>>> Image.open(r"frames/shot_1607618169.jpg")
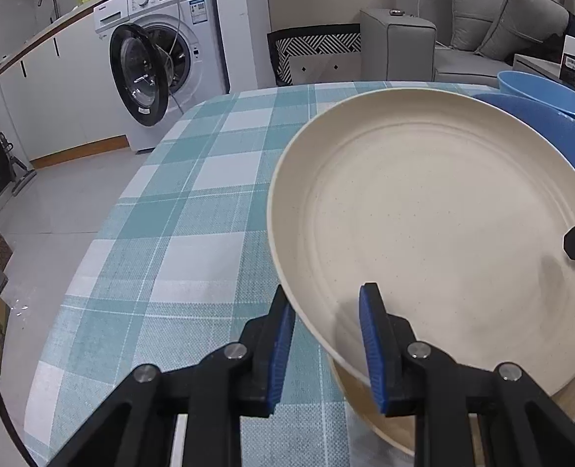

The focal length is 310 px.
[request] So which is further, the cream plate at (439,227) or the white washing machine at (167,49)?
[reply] The white washing machine.
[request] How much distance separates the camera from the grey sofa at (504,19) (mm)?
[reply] Approx. 821 mm.
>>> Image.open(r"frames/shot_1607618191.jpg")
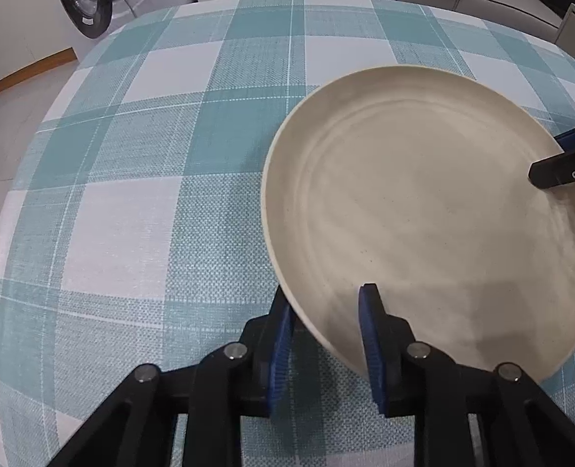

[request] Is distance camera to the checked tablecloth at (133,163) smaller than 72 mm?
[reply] Nope.
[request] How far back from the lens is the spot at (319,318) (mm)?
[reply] Approx. 118 mm.
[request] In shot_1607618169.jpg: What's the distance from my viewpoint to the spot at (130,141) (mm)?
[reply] Approx. 1425 mm.
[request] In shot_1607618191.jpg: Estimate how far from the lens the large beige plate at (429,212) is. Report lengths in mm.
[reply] Approx. 147 mm.
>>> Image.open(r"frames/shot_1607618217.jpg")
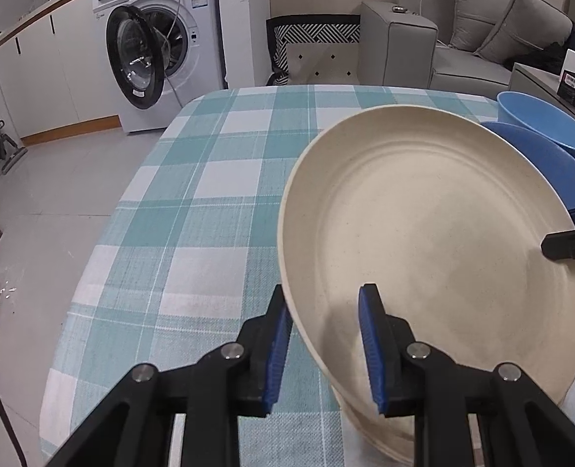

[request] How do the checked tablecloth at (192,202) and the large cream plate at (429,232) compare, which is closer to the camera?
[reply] The large cream plate.
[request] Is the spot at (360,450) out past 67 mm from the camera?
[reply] Yep.
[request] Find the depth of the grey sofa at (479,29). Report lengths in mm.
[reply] Approx. 1006 mm.
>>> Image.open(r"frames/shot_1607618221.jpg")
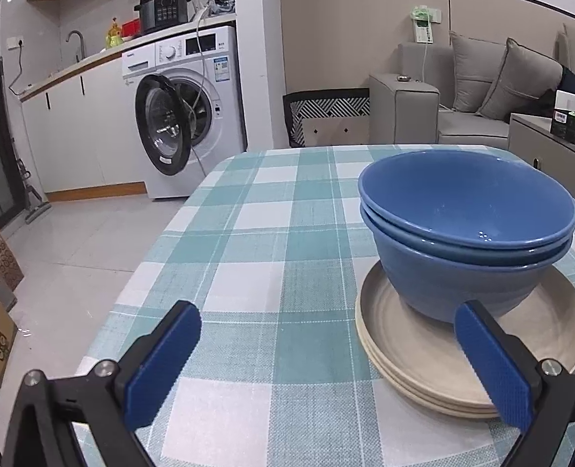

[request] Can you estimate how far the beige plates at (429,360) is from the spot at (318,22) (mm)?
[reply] Approx. 1857 mm.
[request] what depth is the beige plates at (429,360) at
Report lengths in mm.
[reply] Approx. 185 mm.
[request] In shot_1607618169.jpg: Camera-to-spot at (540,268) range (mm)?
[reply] Approx. 123 mm.
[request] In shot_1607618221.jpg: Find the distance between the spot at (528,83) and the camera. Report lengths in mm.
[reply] Approx. 962 mm.
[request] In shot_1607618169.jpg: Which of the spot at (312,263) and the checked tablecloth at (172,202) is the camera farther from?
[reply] The checked tablecloth at (172,202).
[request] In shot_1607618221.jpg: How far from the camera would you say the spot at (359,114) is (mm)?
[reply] Approx. 1739 mm.
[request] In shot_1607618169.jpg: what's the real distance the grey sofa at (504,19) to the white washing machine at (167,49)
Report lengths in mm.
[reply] Approx. 1504 mm.
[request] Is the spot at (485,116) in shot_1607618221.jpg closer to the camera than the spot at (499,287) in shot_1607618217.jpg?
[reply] Nope.
